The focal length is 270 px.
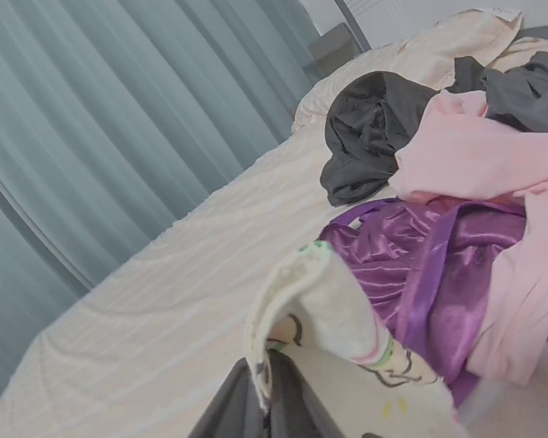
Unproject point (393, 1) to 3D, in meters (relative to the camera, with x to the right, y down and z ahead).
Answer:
(0.420, -0.737, 0.746)

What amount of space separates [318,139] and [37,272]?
1.491m

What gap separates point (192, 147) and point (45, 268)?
3.275 ft

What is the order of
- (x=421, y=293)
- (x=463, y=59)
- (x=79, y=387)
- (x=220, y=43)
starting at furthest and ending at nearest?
(x=220, y=43), (x=79, y=387), (x=463, y=59), (x=421, y=293)

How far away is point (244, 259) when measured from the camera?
17.36 inches

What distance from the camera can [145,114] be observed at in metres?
1.098

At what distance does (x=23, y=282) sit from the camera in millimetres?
1115

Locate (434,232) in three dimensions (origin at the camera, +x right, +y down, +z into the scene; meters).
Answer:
(0.104, 0.009, 0.165)

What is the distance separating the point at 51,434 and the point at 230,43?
147.5 cm

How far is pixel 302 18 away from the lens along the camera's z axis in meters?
1.221

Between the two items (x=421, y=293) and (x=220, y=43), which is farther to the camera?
(x=220, y=43)

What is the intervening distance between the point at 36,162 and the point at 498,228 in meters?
1.544

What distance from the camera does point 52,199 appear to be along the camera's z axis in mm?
1073

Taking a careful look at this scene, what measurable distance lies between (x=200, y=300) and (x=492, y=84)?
46.5 cm

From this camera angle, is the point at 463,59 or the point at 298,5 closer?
the point at 463,59

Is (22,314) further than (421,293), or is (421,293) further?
(22,314)

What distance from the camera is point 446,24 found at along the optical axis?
0.532 m

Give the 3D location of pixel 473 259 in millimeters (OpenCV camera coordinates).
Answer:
(114, 23, 137)

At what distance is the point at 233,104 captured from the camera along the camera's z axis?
1.201 m

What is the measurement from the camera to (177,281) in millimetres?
536

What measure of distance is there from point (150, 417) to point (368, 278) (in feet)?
0.947

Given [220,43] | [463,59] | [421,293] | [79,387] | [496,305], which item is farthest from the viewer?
[220,43]

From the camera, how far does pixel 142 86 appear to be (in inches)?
41.77
